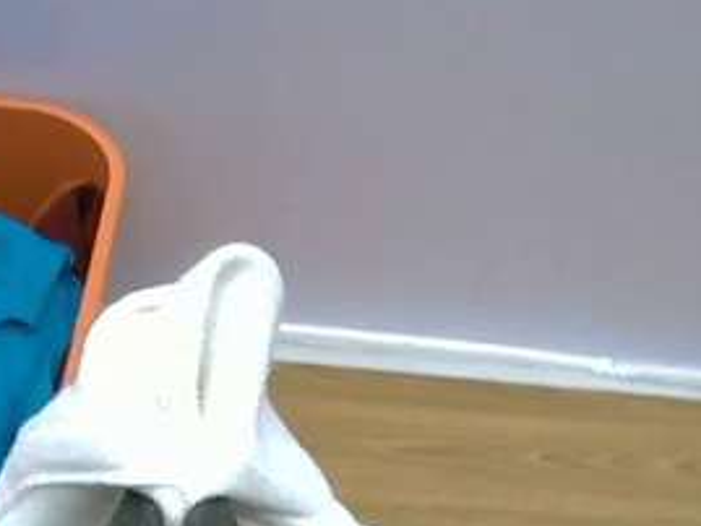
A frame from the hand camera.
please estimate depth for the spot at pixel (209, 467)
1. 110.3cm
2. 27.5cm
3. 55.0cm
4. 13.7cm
4
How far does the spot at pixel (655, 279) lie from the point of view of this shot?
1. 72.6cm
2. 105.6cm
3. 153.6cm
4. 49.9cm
1
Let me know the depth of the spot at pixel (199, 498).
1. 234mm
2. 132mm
2
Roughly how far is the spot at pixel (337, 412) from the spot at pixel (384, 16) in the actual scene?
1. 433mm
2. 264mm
2
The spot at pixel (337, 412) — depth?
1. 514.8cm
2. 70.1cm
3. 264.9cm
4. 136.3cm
2
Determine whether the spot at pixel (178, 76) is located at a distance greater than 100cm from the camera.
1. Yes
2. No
2
